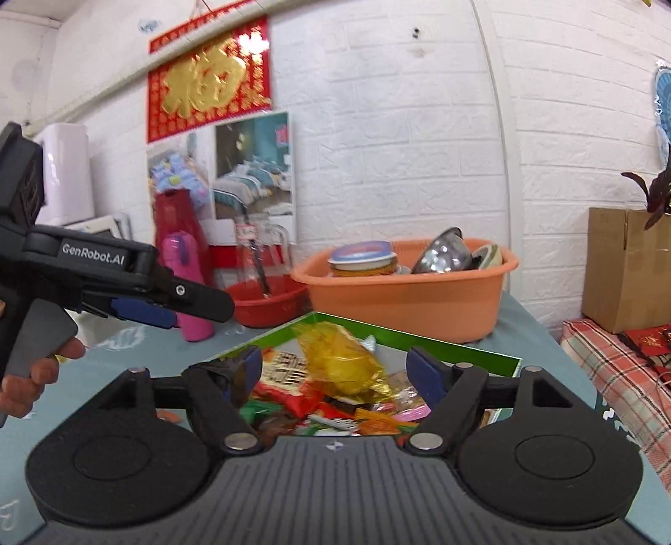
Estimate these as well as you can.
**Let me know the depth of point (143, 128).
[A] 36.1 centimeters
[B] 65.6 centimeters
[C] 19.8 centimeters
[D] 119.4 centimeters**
B

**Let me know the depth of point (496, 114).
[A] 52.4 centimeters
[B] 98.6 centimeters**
A

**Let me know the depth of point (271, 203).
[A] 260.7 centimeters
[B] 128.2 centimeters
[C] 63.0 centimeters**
C

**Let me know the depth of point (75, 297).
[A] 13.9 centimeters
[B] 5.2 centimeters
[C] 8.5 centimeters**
A

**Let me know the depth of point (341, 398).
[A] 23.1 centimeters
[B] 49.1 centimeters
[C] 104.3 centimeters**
A

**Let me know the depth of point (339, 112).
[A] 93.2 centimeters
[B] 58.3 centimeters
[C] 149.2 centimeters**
B

